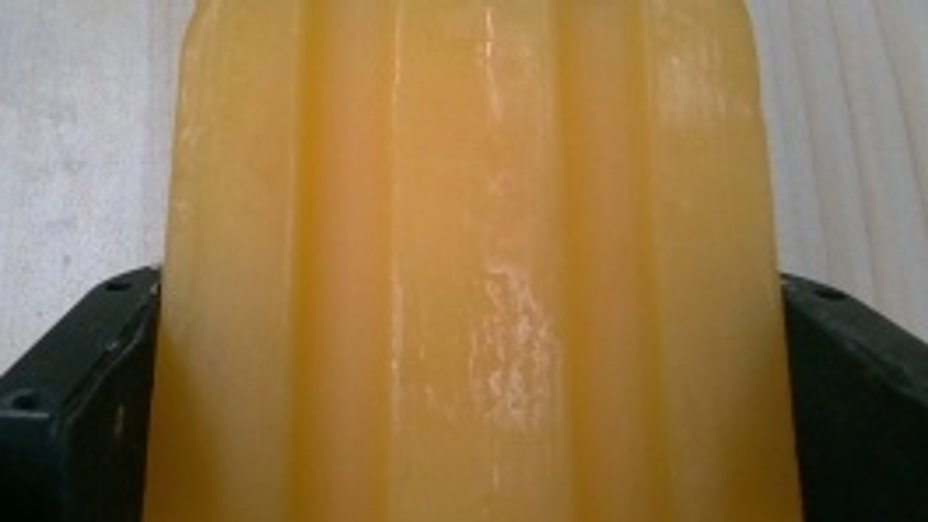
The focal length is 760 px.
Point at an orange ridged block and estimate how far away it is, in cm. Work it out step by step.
Location: (474, 467)
Edges: (166, 317), (779, 317)
Span in pixels = 779 - 166 = 613 px
True span ≈ 6.4 cm
Depth = focal length × true span / span in pixels = 760 × 6.4 / 613 = 7.9 cm
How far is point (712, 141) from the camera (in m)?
0.084
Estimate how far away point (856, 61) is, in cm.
18.9
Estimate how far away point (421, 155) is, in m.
0.081
